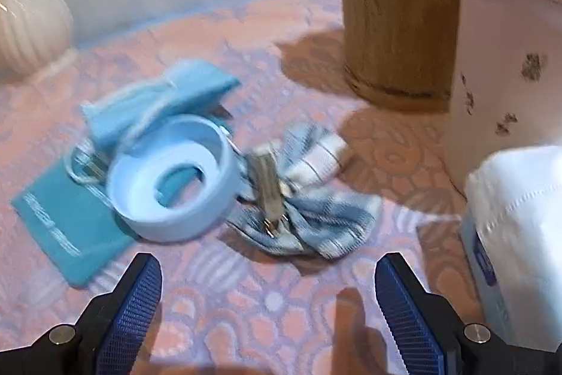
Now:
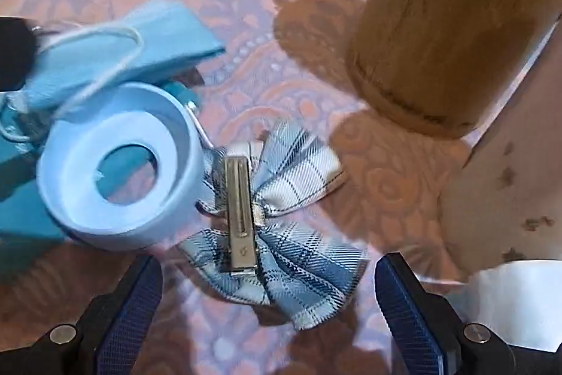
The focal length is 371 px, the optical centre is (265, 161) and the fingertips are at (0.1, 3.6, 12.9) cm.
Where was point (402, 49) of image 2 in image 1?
[375, 46]
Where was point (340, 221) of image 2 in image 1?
[357, 187]
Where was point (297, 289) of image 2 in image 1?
[323, 234]
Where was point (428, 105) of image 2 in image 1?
[413, 85]
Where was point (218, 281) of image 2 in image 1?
[258, 239]
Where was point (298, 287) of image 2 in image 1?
[324, 232]
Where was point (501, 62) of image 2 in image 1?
[453, 26]
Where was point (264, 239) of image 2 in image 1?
[291, 203]
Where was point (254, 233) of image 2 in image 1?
[283, 201]
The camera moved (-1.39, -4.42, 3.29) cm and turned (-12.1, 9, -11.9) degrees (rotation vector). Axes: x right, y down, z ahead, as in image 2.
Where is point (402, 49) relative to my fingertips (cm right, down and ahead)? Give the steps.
In image 1: (375, 46)
Lens distortion: significant, but it mostly cancels in the depth
Without the rotation = (375, 46) rotated by (12.1, -9, 11.9) degrees = (351, -19)
Shift in y = -19 − 49 = -68 px
Pixels from centre = -19 − 161 = -180 px
Depth = (focal length × move down − pixels from centre × move ahead) / shift = (371 × (-4.42) − (-180) × 3.29) / (-68) = (-1639.82 − (-592.2)) / (-68) = -1047.62 / (-68) = 15.4 cm
Right of the camera ≈ 6.2 cm
Down from the camera ≈ -5.1 cm
Offset = (right, down, depth) − fingertips = (6.2, -5.1, 15.4) − (0.1, 3.6, 12.9) = (6.1, -8.7, 2.5) cm
Between the fingers? no
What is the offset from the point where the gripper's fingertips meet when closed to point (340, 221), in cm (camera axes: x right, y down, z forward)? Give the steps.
In image 1: (357, 187)
Lens distortion: small
Without the rotation = (357, 187) rotated by (12.1, -9, 11.9) degrees = (298, 121)
Shift in y = 121 − 221 = -100 px
Pixels from centre = 121 − 161 = -40 px
Depth = (focal length × move down − pixels from centre × move ahead) / shift = (371 × (-4.42) − (-40) × 3.29) / (-100) = (-1639.82 − (-131.6)) / (-100) = -1508.22 / (-100) = 15.1 cm
Right of the camera = (x − centre x) × depth / focal length = (340 − 265) × 15.1 / 371 = 3.1 cm
Down from the camera = (y − centre y) × depth / focal length = (221 − 161) × 15.1 / 371 = 2.4 cm
Offset = (right, down, depth) − fingertips = (3.1, 2.4, 15.1) − (0.1, 3.6, 12.9) = (3.0, -1.2, 2.2) cm
Between the fingers? no
